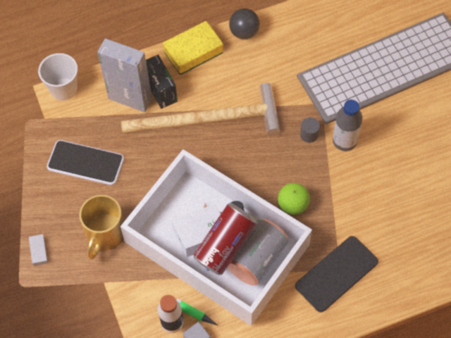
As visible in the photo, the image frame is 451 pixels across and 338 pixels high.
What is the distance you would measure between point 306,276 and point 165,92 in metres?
0.47

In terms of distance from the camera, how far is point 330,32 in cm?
220.0

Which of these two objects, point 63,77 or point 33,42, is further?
point 33,42

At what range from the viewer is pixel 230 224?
6.053 ft

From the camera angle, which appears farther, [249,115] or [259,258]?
[249,115]

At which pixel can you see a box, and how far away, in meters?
(125,74), 2.008 meters

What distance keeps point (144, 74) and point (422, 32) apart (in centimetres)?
61.5

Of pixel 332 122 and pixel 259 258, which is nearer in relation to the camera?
pixel 259 258

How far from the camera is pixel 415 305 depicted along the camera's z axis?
6.304 feet

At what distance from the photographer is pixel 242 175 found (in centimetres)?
204.8

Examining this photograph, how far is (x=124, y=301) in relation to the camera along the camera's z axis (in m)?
1.93

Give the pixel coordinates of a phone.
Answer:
(85,162)

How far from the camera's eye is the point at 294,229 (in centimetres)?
193.7

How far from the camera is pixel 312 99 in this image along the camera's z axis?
211.2cm

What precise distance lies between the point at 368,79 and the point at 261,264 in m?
0.49

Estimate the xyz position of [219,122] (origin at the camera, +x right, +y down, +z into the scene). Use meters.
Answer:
(-0.012, -0.095, 2.104)

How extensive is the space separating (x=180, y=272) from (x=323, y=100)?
0.48 m

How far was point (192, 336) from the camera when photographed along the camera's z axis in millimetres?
1862

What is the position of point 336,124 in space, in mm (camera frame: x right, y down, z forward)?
(219, -88, 2006)
